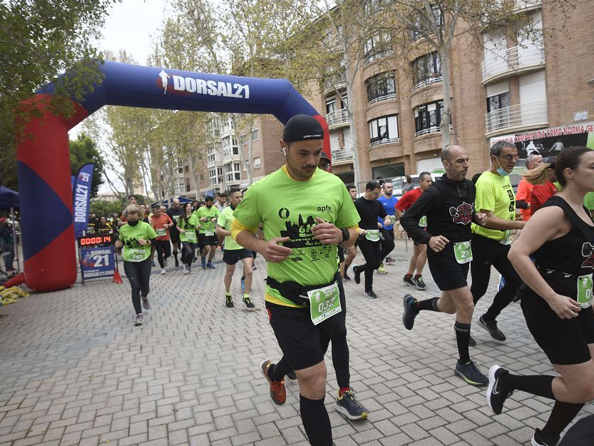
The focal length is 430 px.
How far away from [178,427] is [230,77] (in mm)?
9148

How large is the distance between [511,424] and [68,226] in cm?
953

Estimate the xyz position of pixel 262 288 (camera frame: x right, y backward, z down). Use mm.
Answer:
(-746, -9399, 1432)

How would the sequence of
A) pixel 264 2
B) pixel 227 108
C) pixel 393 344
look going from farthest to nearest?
pixel 264 2 > pixel 227 108 > pixel 393 344

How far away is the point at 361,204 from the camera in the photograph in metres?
8.19

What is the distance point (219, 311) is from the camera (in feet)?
24.8

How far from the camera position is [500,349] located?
187 inches

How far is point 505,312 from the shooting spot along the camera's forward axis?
6179 millimetres

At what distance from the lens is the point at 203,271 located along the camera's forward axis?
41.4ft

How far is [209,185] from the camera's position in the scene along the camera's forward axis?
222ft

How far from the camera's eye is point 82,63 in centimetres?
740

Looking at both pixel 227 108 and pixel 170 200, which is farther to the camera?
pixel 170 200

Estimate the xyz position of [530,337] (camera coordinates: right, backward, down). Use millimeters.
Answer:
(2747, -5080, 1345)

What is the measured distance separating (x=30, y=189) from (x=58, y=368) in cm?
559

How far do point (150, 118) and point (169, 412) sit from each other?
101 ft

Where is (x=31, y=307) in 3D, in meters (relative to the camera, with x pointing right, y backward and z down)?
(-5.53, -8.95, 1.75)

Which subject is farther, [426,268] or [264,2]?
[264,2]

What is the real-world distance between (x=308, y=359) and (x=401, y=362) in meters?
2.26

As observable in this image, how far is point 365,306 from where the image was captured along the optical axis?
280 inches

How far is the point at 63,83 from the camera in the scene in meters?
7.22

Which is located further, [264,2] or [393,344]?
[264,2]

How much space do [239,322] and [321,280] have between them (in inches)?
164

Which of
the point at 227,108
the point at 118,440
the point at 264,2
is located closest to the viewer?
the point at 118,440
